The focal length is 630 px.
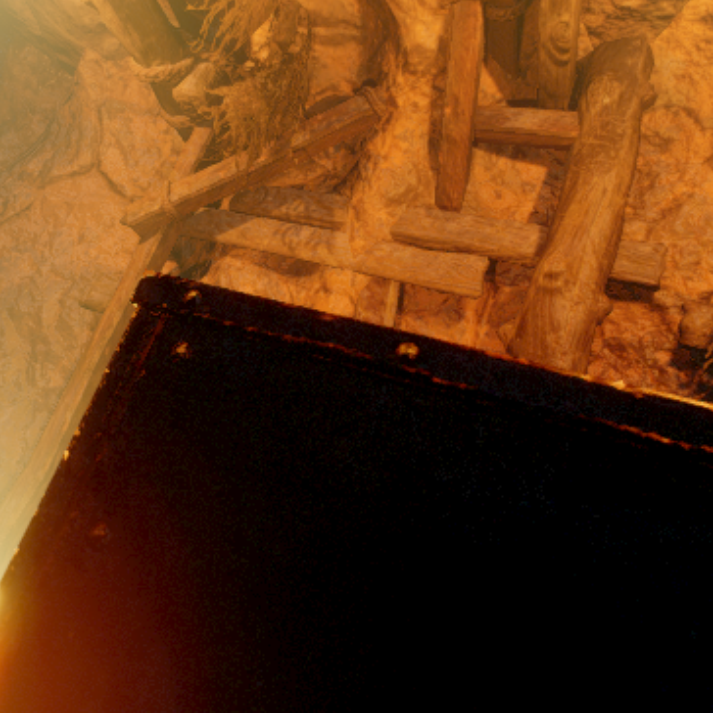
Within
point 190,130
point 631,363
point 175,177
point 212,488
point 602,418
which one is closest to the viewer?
point 602,418

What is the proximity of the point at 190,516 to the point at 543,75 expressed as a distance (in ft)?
11.8

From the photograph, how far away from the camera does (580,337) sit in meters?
3.19

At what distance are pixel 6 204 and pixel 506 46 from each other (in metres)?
4.28

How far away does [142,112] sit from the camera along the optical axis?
5.11 meters

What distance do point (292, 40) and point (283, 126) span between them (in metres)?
0.59

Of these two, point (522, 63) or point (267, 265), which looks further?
point (267, 265)

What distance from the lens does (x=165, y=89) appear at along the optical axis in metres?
4.12

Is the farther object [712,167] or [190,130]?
[190,130]

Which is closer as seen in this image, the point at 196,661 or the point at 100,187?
the point at 196,661

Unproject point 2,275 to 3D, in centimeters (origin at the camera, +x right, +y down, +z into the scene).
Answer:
(-297, -68, 486)

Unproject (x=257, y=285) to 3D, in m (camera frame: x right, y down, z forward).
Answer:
(-0.69, -0.50, 4.22)

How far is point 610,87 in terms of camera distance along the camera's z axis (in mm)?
3564

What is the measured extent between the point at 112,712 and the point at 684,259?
3595 millimetres

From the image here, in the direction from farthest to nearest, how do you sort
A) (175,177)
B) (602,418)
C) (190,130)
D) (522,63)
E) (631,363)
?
(190,130)
(175,177)
(522,63)
(631,363)
(602,418)

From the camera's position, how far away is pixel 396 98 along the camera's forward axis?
381 centimetres

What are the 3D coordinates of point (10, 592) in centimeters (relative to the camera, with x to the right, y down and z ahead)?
(-42, 28, 75)

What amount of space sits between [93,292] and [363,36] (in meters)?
2.59

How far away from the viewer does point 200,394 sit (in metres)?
0.79

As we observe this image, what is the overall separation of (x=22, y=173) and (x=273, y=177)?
268 centimetres

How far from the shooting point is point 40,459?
3.65 metres

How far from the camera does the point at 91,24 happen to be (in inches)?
181

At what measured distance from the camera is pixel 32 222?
495 centimetres
